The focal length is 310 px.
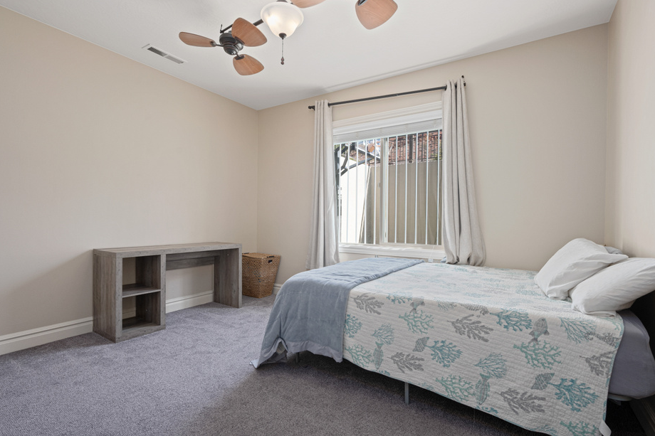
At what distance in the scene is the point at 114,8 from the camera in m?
2.34

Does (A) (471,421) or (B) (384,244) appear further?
(B) (384,244)

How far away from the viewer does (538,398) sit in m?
1.31

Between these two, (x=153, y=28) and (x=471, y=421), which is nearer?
(x=471, y=421)

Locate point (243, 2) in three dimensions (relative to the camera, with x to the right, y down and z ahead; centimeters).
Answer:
(-59, -153, 224)

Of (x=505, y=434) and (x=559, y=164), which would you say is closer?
(x=505, y=434)

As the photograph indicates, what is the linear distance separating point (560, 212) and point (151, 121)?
3.91 m

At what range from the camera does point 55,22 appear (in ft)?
8.23

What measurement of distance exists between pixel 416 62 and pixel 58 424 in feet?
12.1

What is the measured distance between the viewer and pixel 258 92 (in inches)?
152

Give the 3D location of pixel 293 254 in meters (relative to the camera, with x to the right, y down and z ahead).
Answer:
(-0.44, 0.49, 4.14)

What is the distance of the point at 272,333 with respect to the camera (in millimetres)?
2050

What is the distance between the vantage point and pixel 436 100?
10.5ft

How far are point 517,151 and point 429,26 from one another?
1.30 m

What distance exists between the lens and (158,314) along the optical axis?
9.27 feet

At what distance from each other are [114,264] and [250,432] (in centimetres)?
182

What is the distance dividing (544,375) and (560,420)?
0.18 metres

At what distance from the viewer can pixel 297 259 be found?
4.10 meters

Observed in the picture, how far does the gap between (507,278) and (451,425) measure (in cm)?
118

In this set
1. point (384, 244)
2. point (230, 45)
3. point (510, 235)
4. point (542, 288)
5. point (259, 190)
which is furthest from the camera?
point (259, 190)

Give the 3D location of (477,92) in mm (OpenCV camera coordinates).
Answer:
(1411, -1177, 2970)

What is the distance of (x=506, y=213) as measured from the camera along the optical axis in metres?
2.82

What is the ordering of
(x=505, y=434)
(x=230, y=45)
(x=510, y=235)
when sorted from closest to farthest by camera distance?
(x=505, y=434), (x=230, y=45), (x=510, y=235)
